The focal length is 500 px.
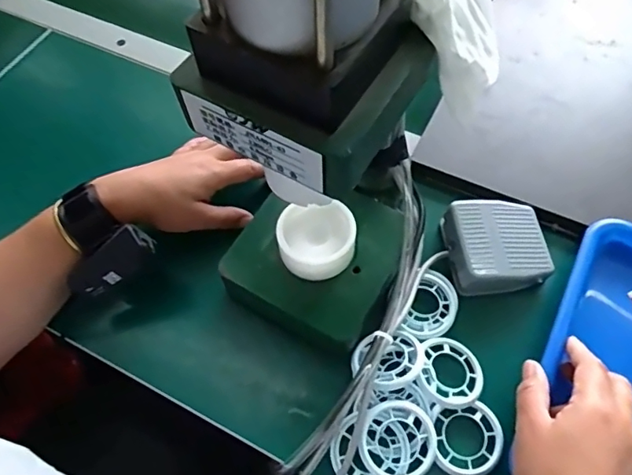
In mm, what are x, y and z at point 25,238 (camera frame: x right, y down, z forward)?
(-228, 1, 396)

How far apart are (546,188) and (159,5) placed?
113.5cm

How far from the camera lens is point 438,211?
472 mm

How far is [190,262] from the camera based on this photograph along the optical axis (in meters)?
0.45

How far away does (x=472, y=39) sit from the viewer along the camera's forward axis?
257mm

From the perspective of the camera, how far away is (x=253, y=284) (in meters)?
0.40

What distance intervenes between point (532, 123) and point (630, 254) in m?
0.16

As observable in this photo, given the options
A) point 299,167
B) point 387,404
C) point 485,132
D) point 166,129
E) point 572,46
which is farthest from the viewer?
point 166,129

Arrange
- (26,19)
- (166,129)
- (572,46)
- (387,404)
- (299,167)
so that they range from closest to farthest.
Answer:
(299,167) → (387,404) → (572,46) → (26,19) → (166,129)

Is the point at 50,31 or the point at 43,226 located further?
the point at 50,31

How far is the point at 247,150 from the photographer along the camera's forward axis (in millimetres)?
241

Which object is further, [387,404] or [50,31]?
[50,31]

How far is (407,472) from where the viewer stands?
1.199 feet

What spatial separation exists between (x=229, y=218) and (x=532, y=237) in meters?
0.27

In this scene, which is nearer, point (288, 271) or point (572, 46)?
point (288, 271)

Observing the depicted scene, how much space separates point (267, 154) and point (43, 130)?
2.160ft

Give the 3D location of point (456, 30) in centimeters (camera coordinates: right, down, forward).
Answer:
(6.8, -10.1, 24.4)

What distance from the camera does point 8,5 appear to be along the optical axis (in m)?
0.64

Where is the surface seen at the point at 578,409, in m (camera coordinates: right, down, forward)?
(0.172, 0.112, 0.328)

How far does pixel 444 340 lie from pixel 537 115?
0.884ft

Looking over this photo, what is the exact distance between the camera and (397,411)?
1.235ft

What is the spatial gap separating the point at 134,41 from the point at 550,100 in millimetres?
487

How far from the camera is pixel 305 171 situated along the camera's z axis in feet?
0.75
